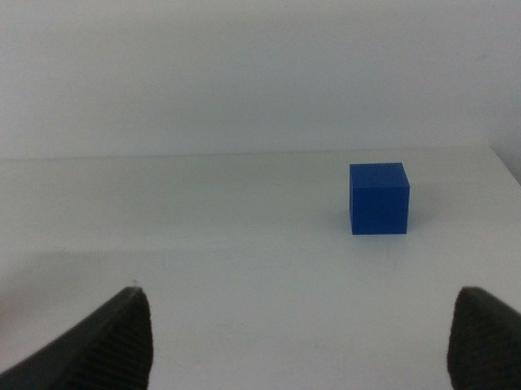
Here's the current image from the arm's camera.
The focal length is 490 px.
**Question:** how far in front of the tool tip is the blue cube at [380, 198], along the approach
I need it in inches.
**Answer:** 12.1

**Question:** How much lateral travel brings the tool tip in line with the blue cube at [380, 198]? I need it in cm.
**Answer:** right 8.8

